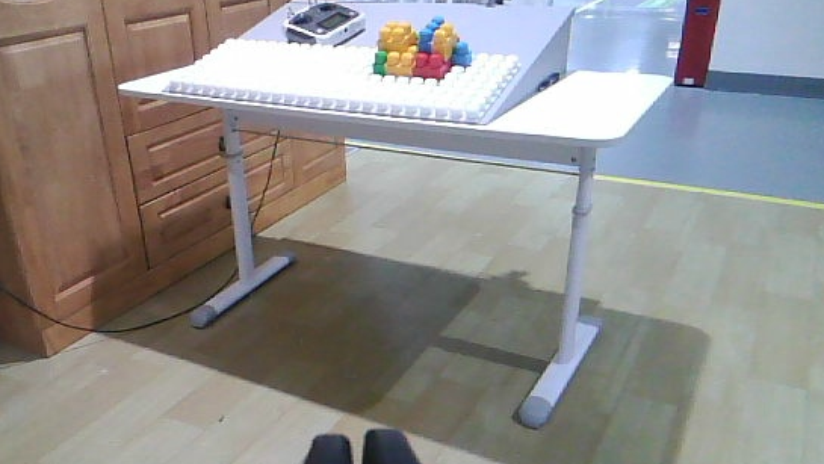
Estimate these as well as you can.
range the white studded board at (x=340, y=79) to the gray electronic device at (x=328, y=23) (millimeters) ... 290
